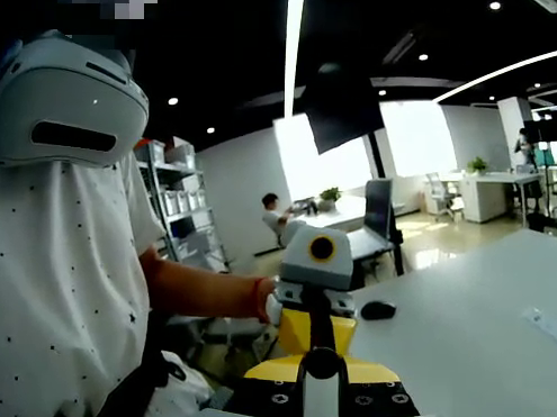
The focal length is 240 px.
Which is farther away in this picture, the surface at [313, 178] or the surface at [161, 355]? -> The surface at [313, 178]
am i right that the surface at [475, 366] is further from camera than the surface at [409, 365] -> No
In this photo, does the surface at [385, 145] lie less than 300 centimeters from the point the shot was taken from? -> No
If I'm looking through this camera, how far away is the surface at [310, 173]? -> 442.2 centimeters
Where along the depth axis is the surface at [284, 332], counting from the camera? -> 18.7 centimeters
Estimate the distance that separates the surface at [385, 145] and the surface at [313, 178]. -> 167.7 centimeters
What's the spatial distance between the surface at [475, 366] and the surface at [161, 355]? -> 54.4 centimeters
